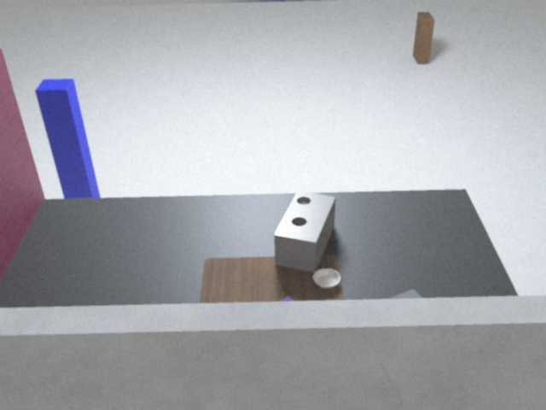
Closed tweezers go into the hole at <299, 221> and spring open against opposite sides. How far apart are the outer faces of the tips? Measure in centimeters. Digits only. 3.2
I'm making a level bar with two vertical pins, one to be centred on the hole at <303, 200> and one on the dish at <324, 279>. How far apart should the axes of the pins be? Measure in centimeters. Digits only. 17.3
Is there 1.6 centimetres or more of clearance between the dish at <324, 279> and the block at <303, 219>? no
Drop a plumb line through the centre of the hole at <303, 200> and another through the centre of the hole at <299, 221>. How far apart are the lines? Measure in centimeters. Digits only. 7.3
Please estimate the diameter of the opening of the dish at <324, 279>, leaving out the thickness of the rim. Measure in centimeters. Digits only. 4.9
